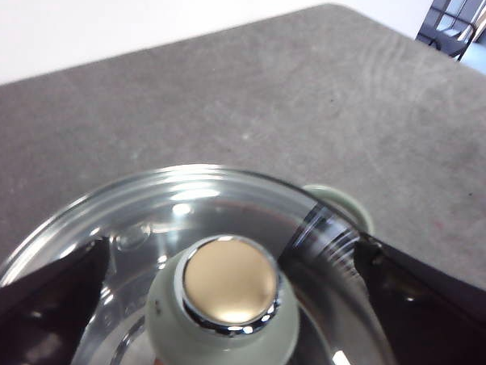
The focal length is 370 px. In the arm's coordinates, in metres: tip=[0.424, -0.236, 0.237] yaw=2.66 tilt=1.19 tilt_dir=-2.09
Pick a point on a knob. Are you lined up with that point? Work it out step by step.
Knob: at (229, 288)
Spot straight below the gripper: (227, 285)
Error right in the image ≈ 0.000 m
Error up in the image ≈ -0.001 m
Image right, in the arm's axes = (cos(yaw), sin(yaw)) = (cos(2.66), sin(2.66)) = (-0.886, 0.463)
Image up, in the arm's axes = (-sin(yaw), cos(yaw)) = (-0.463, -0.886)
Move = error right · image right + error up · image up = 0.000 · (-0.886, 0.463) + (-0.001) · (-0.463, -0.886) = (0.000, 0.001) m
Target = tip + move = (0.424, -0.236) + (0.000, 0.001) = (0.424, -0.235) m
Length of the move = √(0.000² + 0.001²) = 0.001 m
Lined up (within 0.02 m)? 0.001 < 0.02, so yes
